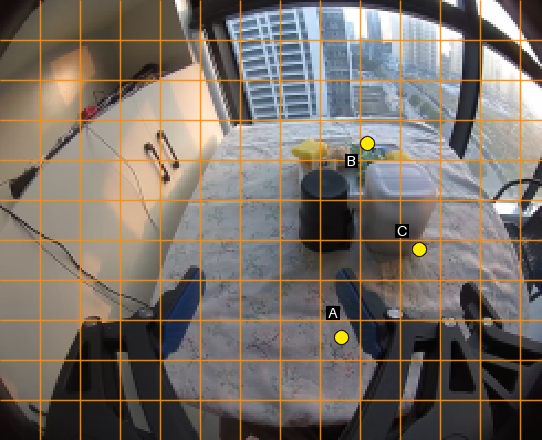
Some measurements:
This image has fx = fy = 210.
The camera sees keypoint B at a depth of 477 millimeters.
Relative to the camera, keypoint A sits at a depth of 242 millimeters.
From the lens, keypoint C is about 298 millimeters away.
